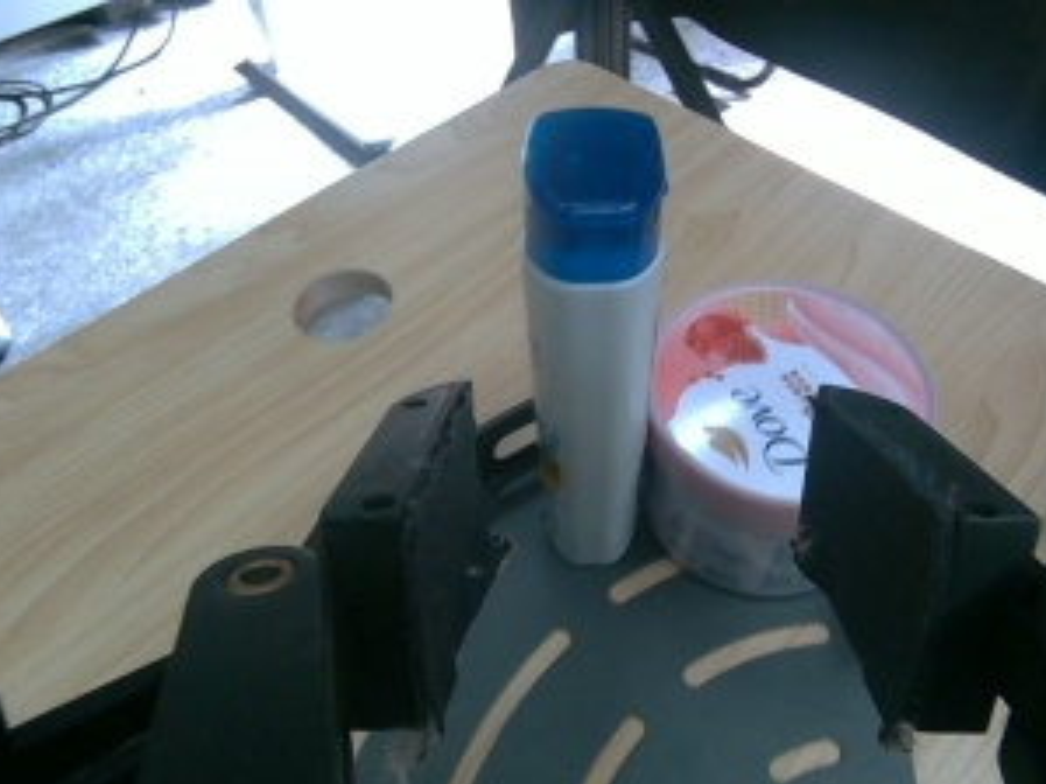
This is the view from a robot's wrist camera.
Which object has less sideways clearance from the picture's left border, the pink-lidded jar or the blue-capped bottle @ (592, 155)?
the blue-capped bottle
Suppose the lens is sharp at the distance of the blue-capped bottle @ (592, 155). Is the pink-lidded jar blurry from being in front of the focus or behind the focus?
behind the focus
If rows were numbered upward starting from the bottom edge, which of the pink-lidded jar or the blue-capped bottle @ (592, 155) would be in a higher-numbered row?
the blue-capped bottle
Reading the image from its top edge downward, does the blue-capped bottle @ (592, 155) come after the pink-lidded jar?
no
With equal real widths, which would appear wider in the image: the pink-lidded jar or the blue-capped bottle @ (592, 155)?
the blue-capped bottle
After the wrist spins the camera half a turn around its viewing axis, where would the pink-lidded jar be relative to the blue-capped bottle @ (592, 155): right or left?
left
